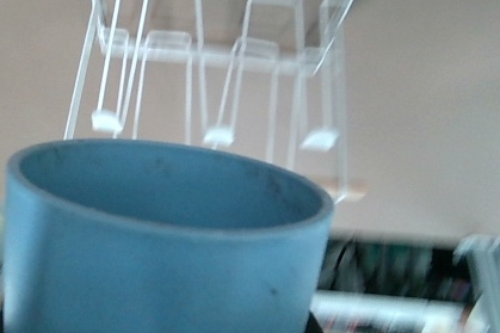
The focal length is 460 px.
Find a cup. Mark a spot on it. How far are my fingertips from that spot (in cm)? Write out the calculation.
Where the fingertips would meet: pixel (159, 314), depth ≈ 16.4 cm
Cup: pixel (162, 260), depth ≈ 7.9 cm
Ahead = object depth − fingertip depth = 7.9 − 16.4 = -8.5 cm
Right of the fingertips ≈ 0.6 cm
Down from the fingertips ≈ -4.2 cm
Straight-line distance = √(ahead² + right² + down²) = √((-8.5)² + 0.6² + (-4.2)²) = 9.5 cm
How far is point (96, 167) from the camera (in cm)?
13.8
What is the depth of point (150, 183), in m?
0.149
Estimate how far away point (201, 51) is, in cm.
48.2
